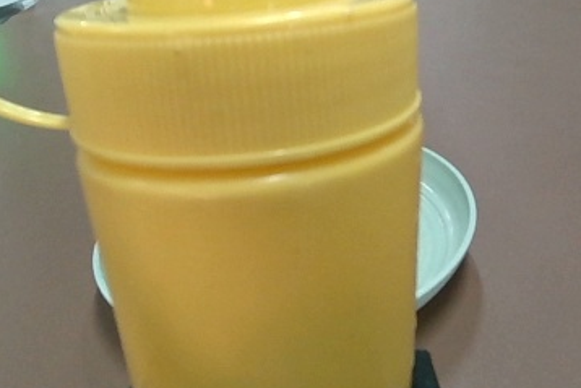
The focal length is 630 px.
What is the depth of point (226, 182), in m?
0.08
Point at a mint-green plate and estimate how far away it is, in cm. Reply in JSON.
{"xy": [448, 200], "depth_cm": 35.2}
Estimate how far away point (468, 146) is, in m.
0.43
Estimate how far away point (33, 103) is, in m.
0.60
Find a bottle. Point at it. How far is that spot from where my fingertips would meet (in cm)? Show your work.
Where the fingertips would meet: pixel (296, 382), depth ≈ 16.4 cm
Bottle: pixel (242, 93), depth ≈ 7.6 cm
Forward = object depth − fingertip depth = 7.6 − 16.4 = -8.8 cm
Right of the fingertips ≈ -0.1 cm
Down from the fingertips ≈ -6.7 cm
Total distance = √(forward² + right² + down²) = √((-8.8)² + (-0.1)² + (-6.7)²) = 11.1 cm
